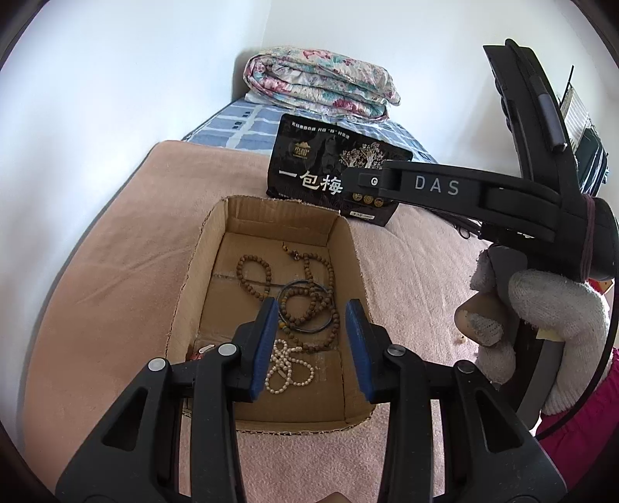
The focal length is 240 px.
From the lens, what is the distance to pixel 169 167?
41.1 centimetres

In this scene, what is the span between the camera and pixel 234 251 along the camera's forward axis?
30.7 centimetres

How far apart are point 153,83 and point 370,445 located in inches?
27.09

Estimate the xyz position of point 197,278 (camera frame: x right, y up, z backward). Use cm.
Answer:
(-11.6, -3.6, -22.5)

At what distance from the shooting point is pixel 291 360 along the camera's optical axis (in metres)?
0.221

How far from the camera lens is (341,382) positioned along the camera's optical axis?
21.6 cm

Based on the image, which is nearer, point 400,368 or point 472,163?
point 400,368

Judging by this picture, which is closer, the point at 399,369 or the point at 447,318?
the point at 399,369

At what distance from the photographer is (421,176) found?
90 millimetres

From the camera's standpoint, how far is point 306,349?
23.2 cm

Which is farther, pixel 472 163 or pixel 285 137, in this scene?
pixel 472 163

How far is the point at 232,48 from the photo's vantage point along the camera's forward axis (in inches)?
26.87

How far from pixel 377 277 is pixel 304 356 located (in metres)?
0.170

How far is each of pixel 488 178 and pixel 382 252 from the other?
325 mm

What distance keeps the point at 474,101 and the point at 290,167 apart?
6.070 ft

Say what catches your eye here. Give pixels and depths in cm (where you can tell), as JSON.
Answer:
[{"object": "dark bangle", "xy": [328, 324]}, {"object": "pearl strand", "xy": [288, 367]}, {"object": "cardboard box", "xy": [217, 247], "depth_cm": 29.3}]

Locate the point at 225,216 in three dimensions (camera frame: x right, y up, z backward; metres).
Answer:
(-0.116, 0.037, -0.310)

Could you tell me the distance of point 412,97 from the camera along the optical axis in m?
1.331
